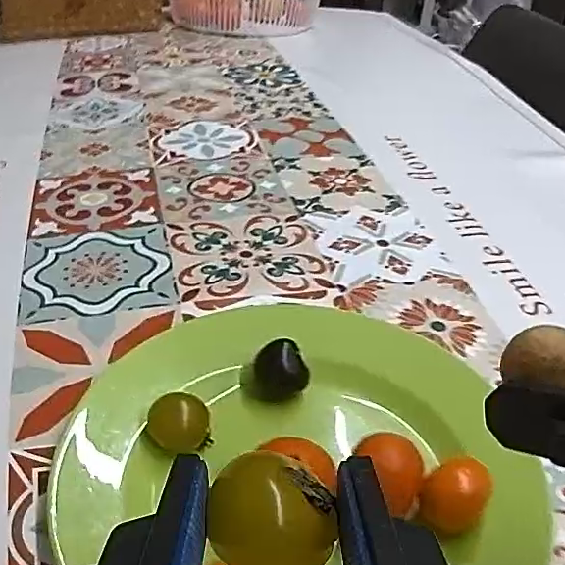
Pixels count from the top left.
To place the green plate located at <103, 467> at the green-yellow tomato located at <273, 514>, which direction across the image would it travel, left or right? Right
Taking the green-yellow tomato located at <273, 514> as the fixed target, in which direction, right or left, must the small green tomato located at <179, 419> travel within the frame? Right
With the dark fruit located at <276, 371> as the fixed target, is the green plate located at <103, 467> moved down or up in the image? Up
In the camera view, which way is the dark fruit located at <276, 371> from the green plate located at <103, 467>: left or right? Right
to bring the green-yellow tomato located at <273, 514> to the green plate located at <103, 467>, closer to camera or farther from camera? Farther
